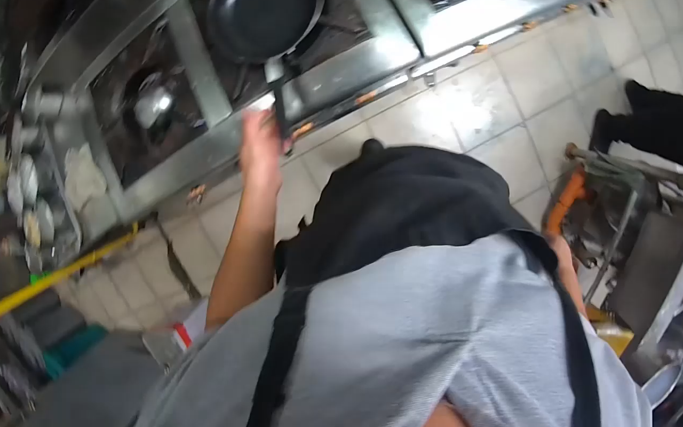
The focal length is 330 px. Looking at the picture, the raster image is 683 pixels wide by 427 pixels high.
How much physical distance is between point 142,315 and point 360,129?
1683 millimetres

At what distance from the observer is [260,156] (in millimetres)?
475

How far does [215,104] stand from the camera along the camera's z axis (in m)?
0.575

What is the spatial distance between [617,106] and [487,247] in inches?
58.67

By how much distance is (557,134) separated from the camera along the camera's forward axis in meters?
1.163

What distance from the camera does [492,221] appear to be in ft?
0.818

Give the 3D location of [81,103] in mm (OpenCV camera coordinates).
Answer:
(-671, -253, 608)

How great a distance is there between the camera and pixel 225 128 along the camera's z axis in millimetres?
592

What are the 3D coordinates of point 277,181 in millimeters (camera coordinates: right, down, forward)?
(-98, -49, 500)

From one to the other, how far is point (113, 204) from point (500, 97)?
4.520 ft

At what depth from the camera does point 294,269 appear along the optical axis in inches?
10.37

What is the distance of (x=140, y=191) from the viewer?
663 mm

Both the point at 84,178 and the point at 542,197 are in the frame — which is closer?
the point at 84,178

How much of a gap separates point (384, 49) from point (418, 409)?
1.842ft

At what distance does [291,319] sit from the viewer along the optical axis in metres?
0.213

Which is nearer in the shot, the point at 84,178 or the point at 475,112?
the point at 84,178

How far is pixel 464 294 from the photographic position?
23.0cm

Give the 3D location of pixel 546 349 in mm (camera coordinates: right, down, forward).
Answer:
(137, 98, 180)

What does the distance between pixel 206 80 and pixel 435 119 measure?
922 mm

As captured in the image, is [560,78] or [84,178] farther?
[560,78]

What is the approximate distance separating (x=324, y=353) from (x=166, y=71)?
0.705 meters
